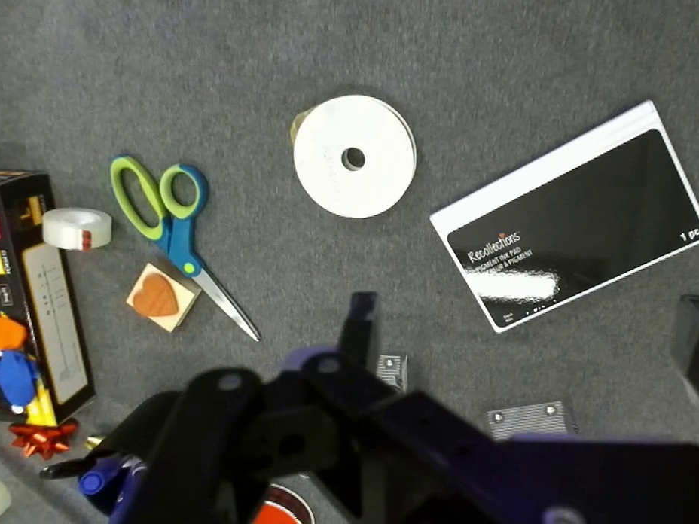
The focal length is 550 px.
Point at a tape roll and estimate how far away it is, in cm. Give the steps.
Pixel: (351, 137)
Edges: (337, 97), (373, 215)
Size in pixels = sqrt((373 - 337)^2 + (215 - 97)^2) = 123 px
Actual size ≈ 9.9 cm
Distance = focal length * actual size / size in pixels = 550 * 9.9 / 123 = 44.3 cm
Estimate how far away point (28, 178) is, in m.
0.49
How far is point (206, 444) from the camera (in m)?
0.09
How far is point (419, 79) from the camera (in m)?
0.45
